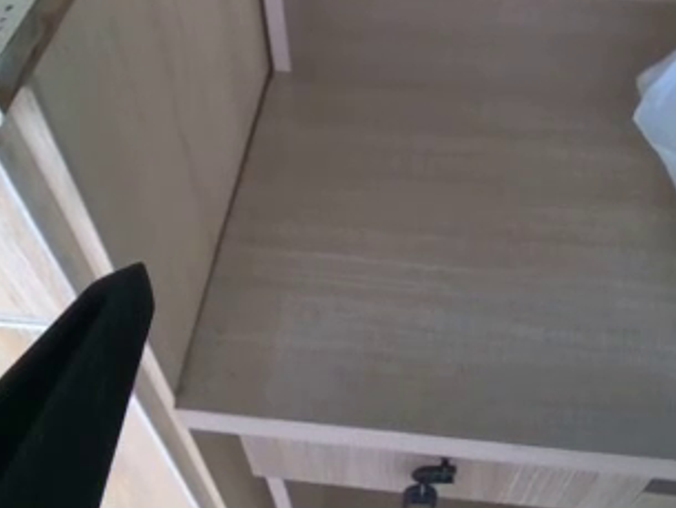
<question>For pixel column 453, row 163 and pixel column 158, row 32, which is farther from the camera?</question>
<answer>Pixel column 453, row 163</answer>
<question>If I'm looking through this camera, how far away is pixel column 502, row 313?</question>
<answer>19.0 in</answer>
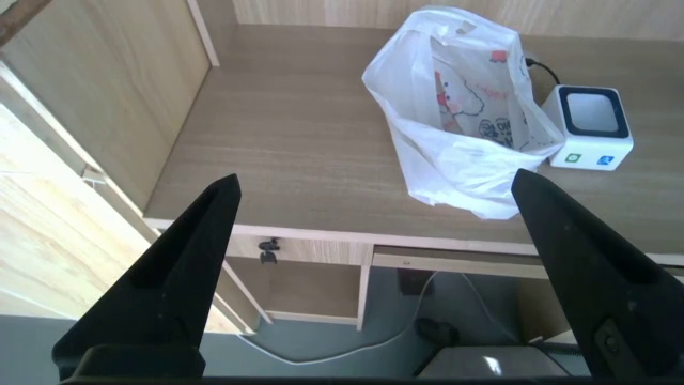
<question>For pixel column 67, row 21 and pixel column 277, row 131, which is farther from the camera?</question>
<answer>Pixel column 277, row 131</answer>
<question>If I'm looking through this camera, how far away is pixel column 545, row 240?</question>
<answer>4.2 in</answer>
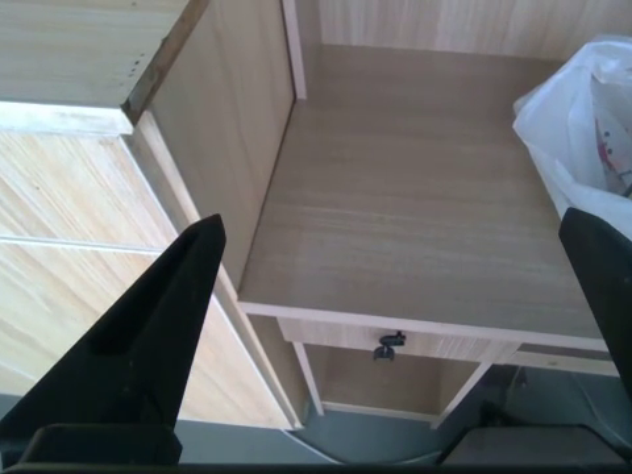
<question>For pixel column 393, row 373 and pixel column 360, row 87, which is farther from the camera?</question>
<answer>Pixel column 393, row 373</answer>
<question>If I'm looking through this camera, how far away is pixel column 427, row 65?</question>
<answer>26.1 in</answer>
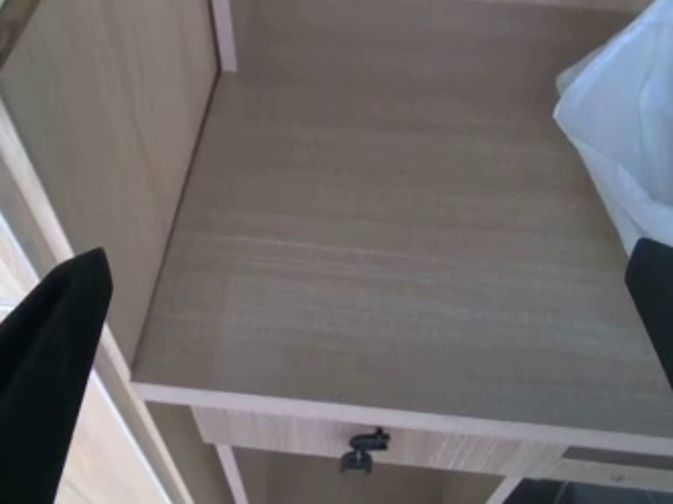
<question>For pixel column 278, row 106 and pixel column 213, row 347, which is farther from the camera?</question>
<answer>Pixel column 278, row 106</answer>
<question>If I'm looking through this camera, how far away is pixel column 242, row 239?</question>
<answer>20.0 in</answer>
